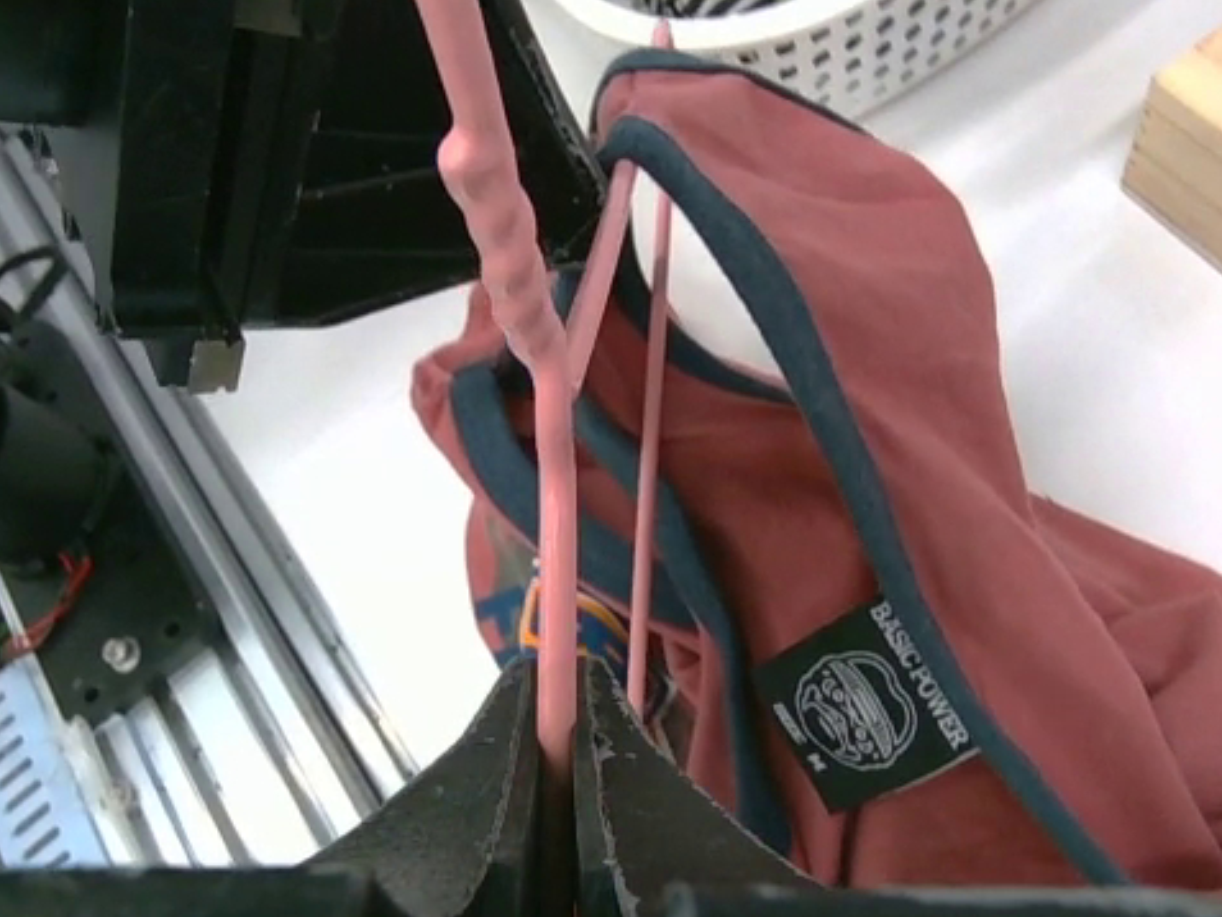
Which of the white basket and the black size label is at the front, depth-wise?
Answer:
That would be the black size label.
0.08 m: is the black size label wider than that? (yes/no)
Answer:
No.
